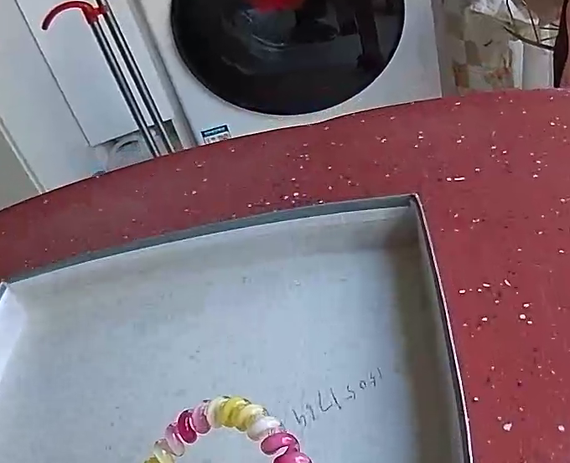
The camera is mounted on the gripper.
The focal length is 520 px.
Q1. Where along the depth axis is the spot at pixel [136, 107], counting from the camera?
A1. around 38.8in

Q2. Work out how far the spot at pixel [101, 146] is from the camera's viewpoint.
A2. around 50.5in

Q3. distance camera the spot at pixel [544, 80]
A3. around 33.3in

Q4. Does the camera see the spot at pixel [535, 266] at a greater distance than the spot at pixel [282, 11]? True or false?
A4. false

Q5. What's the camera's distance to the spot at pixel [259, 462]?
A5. around 8.3in

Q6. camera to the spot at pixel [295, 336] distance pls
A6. around 10.4in

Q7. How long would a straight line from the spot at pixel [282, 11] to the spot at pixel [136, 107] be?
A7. around 14.4in

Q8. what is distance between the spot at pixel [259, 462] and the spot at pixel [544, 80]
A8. around 35.0in

